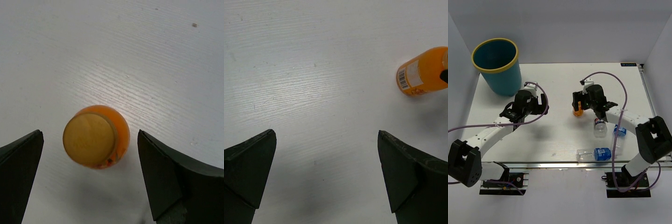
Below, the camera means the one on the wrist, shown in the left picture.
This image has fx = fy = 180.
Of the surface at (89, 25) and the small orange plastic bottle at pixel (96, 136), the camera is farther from the surface at (89, 25).
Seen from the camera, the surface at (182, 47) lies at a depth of 25.3 centimeters.
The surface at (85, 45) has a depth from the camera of 25.9 centimeters.
